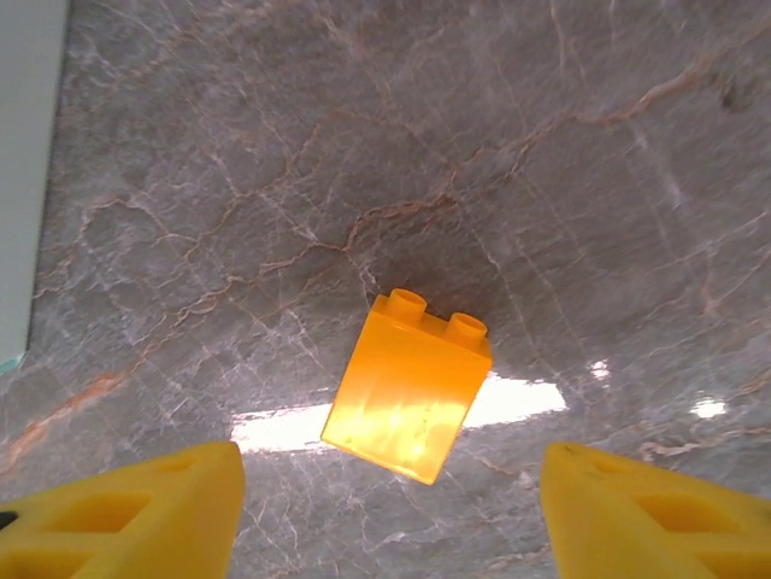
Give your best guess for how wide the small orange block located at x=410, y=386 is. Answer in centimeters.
3.1cm
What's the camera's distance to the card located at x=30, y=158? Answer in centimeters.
12.6cm
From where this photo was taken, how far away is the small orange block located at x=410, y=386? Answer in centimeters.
11.3cm
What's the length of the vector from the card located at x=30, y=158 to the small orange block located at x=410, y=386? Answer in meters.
0.119m
